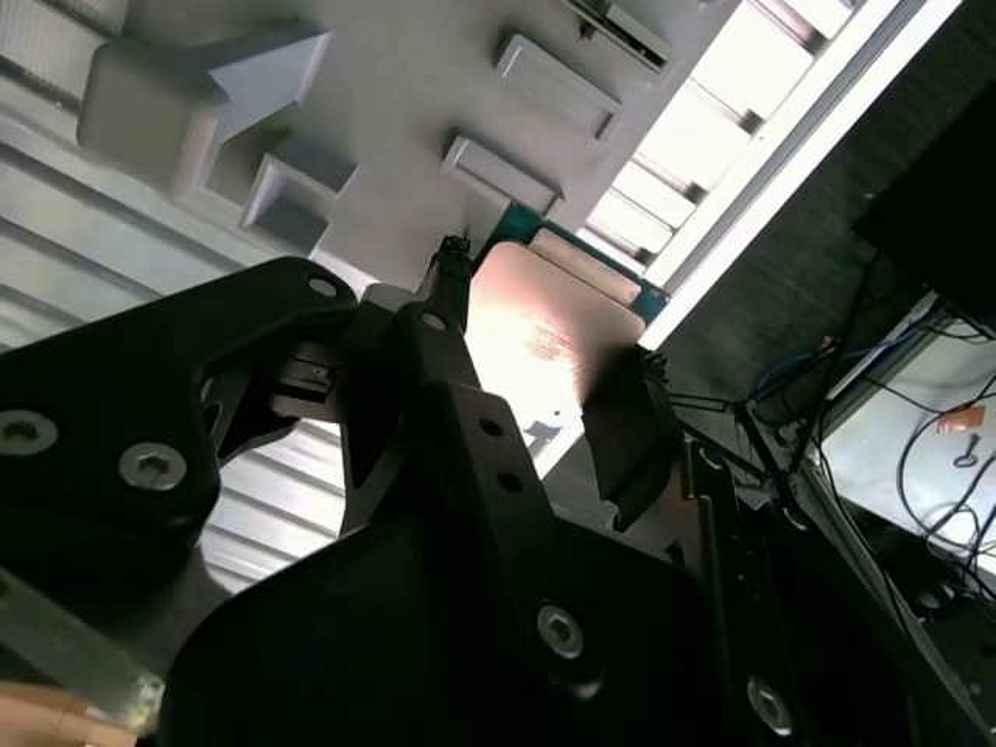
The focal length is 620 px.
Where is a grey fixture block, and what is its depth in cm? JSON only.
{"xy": [526, 66], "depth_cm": 25.8}
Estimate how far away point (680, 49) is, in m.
0.263
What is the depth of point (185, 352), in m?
0.080
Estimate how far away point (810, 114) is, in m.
0.285
